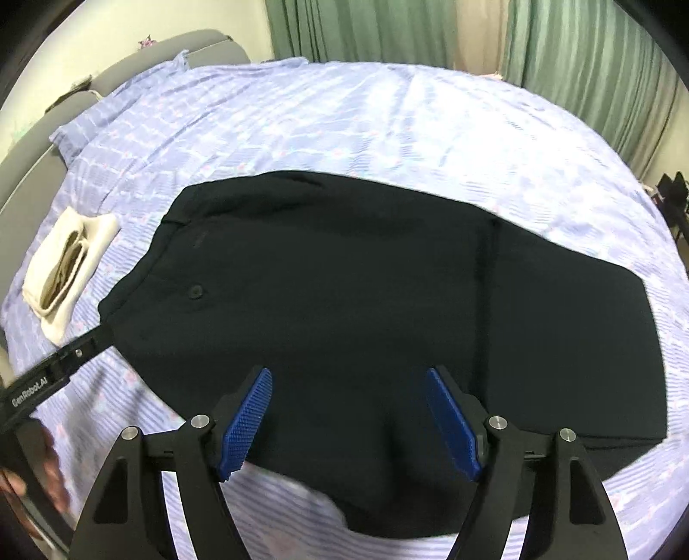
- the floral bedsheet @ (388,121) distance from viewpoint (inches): 14.5
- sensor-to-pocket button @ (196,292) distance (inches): 8.4
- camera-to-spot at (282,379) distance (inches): 6.5
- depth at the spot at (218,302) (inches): 8.1
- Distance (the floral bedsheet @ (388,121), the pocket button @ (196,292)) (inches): 15.1
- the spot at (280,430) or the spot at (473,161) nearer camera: spot at (280,430)
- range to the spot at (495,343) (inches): 6.8
